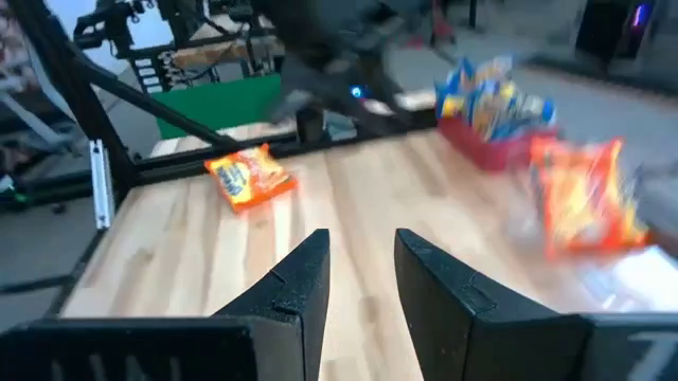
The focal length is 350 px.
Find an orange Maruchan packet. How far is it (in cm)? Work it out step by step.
Pixel: (591, 223)
Edges: (581, 147), (598, 249)
Span in pixels = sqrt((598 - 581)^2 + (249 - 147)^2) = 103 px
Actual span ≈ 11.9 cm
Depth = focal length * actual span / span in pixels = 350 * 11.9 / 103 = 40.4 cm
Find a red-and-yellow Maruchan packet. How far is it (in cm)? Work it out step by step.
Pixel: (252, 179)
Edges: (219, 188), (277, 162)
Span in pixels = sqrt((277 - 219)^2 + (188 - 162)^2) = 64 px
Actual span ≈ 10.5 cm
Depth = focal length * actual span / span in pixels = 350 * 10.5 / 64 = 57.4 cm
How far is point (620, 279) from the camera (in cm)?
36.9
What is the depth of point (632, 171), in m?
1.770
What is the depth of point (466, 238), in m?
0.444
